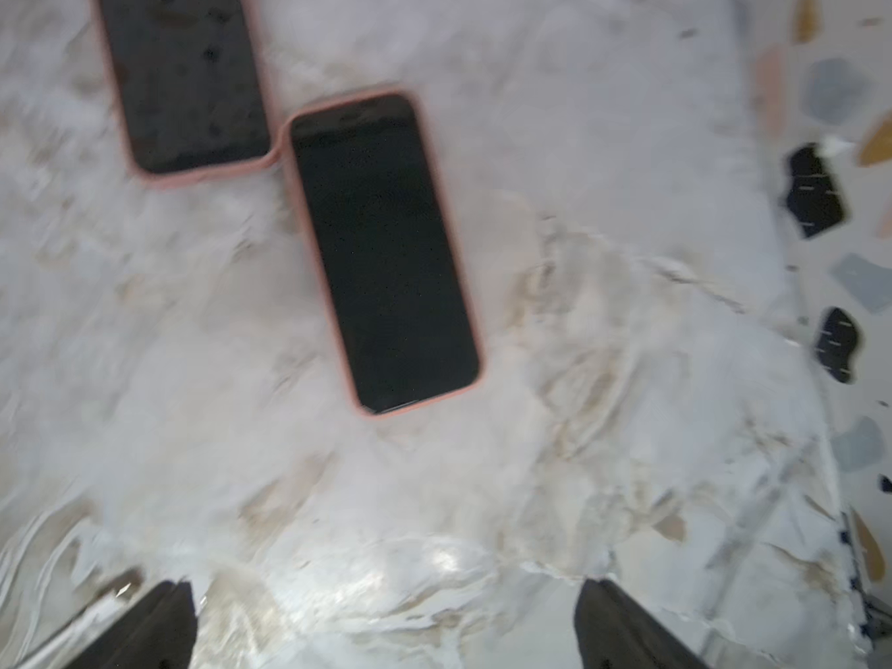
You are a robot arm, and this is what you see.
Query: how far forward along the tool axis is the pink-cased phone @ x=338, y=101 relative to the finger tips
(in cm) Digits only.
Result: 18.9
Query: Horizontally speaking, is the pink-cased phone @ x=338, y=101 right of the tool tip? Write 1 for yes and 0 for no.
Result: 0
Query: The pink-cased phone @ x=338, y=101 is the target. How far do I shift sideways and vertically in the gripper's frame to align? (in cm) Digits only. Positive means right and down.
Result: (-2.7, -9.3)
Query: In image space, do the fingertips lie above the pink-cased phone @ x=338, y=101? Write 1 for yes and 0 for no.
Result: 0
